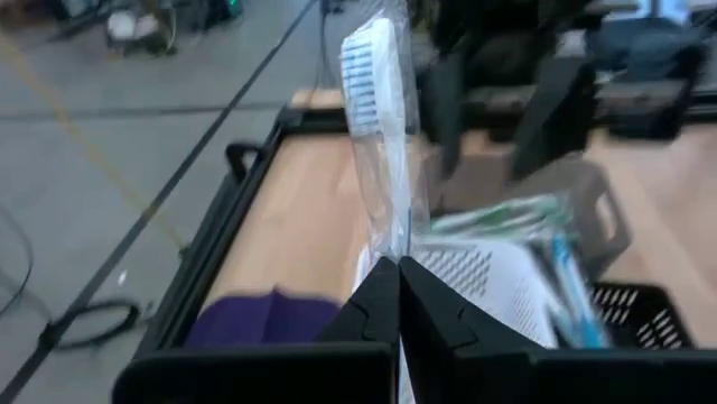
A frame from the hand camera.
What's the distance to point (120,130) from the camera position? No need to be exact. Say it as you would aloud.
two hundred sixty-two centimetres
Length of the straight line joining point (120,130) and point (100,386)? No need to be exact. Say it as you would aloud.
two hundred two centimetres
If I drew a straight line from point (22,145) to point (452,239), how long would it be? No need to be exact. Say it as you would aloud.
three hundred forty-five centimetres
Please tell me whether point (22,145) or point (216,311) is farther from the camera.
point (22,145)
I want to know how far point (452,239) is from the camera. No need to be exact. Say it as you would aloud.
thirty-three centimetres
